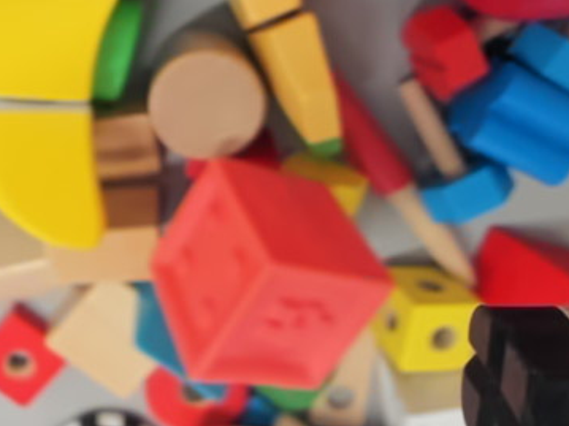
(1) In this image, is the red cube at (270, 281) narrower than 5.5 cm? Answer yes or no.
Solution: No.
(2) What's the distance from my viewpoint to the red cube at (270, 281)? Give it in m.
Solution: 0.250 m.
